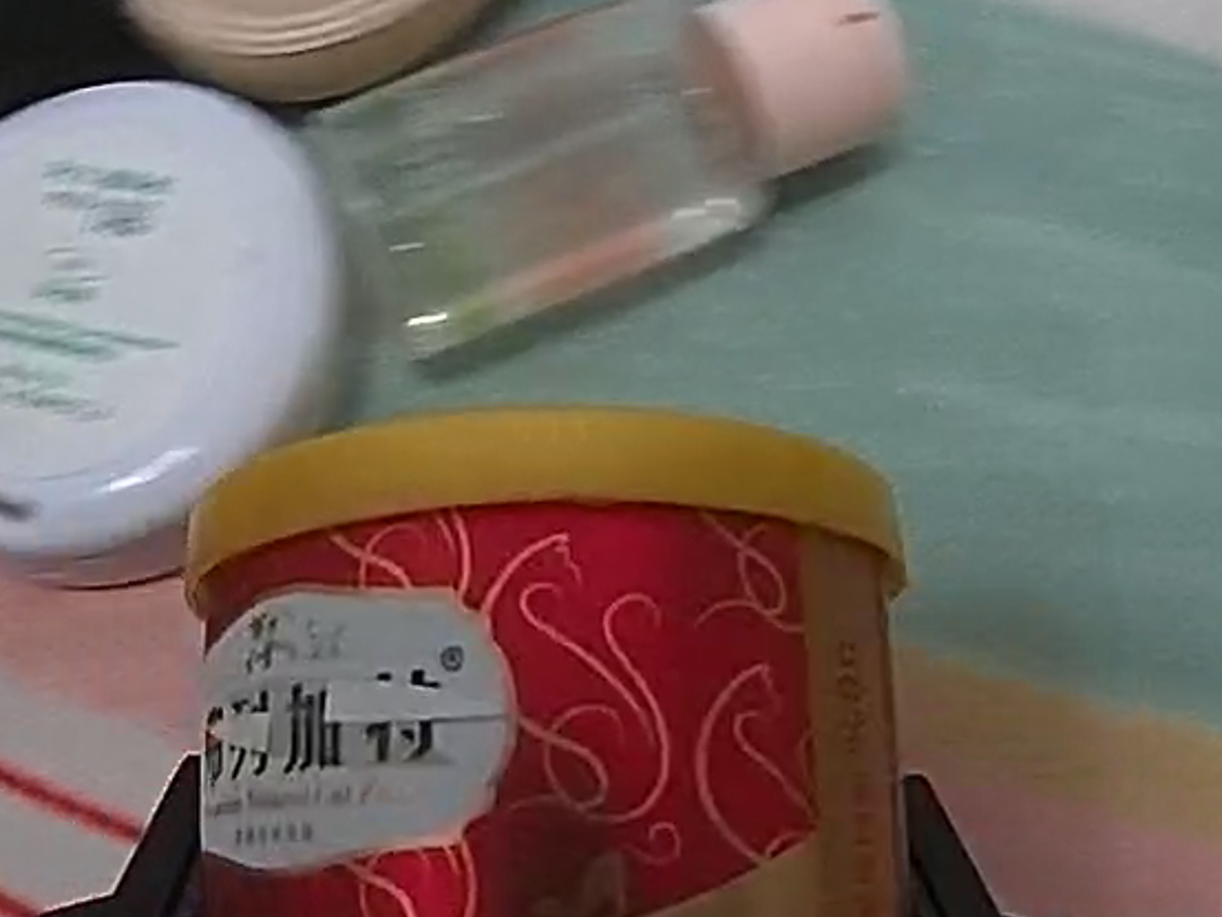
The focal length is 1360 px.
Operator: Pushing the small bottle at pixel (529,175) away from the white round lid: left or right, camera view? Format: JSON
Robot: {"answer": "right"}
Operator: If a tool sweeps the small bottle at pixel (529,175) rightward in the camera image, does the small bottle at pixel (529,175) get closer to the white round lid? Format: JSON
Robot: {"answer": "no"}
